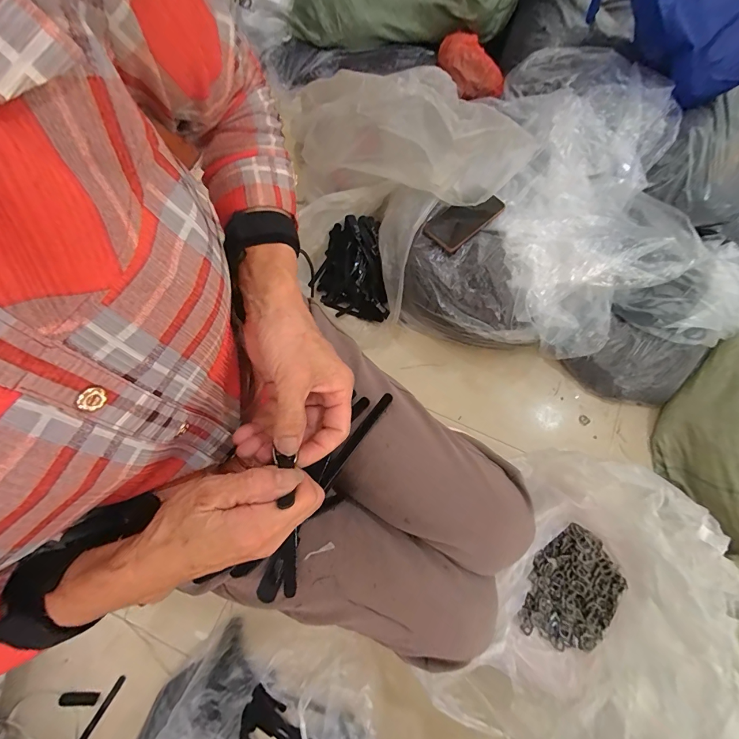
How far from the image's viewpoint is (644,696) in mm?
446

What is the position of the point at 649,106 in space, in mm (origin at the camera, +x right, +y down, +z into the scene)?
(650, -608, 837)

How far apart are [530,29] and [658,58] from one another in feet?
1.118

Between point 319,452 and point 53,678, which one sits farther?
point 53,678

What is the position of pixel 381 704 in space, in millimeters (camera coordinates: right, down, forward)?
(22, 595, 642)

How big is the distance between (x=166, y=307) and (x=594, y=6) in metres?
1.428

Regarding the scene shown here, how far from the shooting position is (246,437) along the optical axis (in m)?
0.262

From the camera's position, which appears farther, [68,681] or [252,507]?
[68,681]

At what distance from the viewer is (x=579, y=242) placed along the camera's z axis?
2.030 feet

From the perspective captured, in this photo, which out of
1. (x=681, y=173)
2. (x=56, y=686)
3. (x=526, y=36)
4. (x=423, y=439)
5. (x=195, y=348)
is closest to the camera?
(x=195, y=348)

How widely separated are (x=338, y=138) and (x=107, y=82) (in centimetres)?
73.9

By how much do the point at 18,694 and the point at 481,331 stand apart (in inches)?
42.24

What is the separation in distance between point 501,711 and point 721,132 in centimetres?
128.8

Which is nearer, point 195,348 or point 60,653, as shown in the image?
point 195,348

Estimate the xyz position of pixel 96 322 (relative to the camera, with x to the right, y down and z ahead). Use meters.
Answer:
(-0.123, -0.021, 0.163)

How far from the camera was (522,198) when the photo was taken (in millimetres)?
751

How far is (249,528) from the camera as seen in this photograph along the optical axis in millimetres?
213

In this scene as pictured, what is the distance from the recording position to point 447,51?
3.084 feet

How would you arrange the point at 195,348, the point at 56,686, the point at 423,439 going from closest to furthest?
the point at 195,348, the point at 423,439, the point at 56,686

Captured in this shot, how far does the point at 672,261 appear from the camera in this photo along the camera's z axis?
614 mm

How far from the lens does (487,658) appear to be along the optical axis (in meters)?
0.462

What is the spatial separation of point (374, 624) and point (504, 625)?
0.279m

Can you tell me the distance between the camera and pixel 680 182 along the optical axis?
81.8 cm
